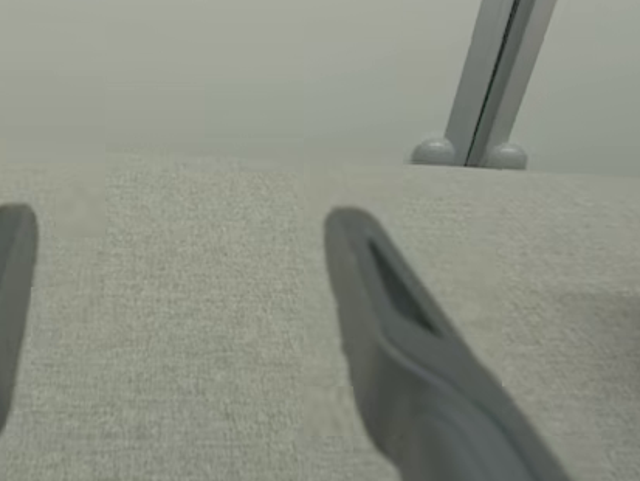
Along the viewing direction, how far away is pixel column 223, row 33? Answer: 654 millimetres
distance from pixel column 580, row 382 to pixel column 567, row 208? Answer: 149 millimetres
Please report the distance between the lens and pixel column 580, row 382. Answer: 291 millimetres
Which object has the greater depth, pixel column 56, row 168 or pixel column 244, row 6? Answer: pixel column 244, row 6
Pixel column 612, row 45 nearer to the lens than pixel column 312, row 297? True or false? Answer: false
Taking 940 millimetres as the threshold, is pixel column 567, row 208 beyond it from the camera? True or false? Answer: false
